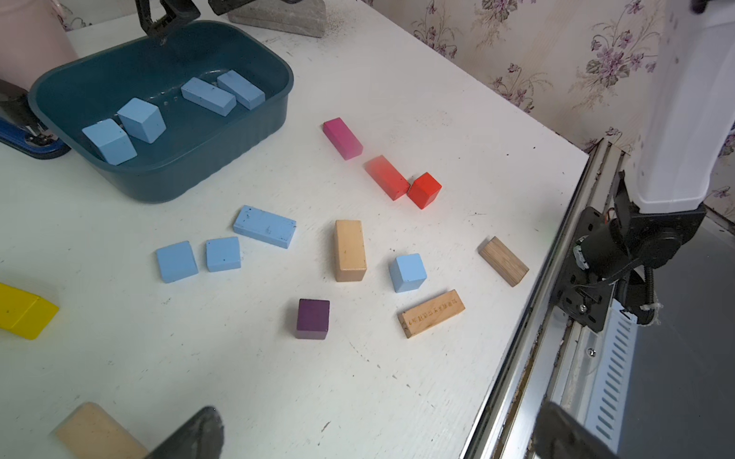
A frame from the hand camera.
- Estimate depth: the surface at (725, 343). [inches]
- 16.5 inches
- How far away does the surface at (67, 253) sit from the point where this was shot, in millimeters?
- 316 millimeters
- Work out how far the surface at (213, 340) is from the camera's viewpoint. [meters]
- 0.301 meters
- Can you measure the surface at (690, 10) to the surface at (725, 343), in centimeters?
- 46.0 centimeters
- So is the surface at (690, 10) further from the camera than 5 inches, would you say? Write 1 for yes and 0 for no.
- 1
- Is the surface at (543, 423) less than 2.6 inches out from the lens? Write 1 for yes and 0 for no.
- 0
